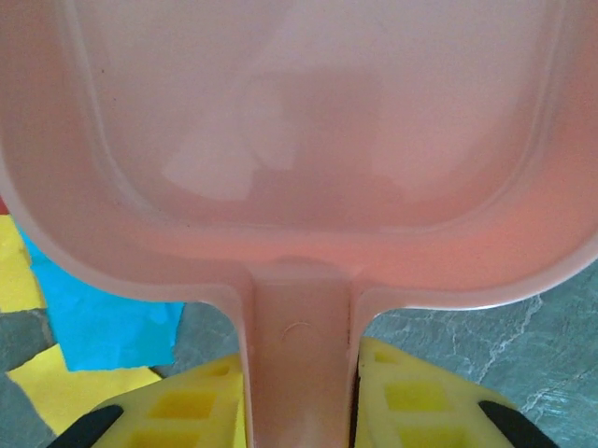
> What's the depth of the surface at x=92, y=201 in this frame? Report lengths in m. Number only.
0.087
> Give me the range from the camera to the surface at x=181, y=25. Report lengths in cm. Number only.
9.0
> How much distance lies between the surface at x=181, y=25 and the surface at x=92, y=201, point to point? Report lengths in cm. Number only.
4.8
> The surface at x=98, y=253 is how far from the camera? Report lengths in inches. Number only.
3.0
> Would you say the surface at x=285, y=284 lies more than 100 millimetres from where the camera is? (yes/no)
No
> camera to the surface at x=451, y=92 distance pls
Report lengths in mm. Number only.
87
